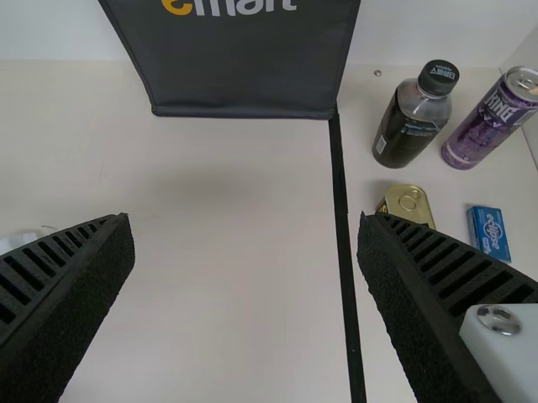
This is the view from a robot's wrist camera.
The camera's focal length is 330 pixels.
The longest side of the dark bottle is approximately 6.4 inches.
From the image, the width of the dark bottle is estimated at 2.8 inches.
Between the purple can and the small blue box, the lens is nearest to the purple can.
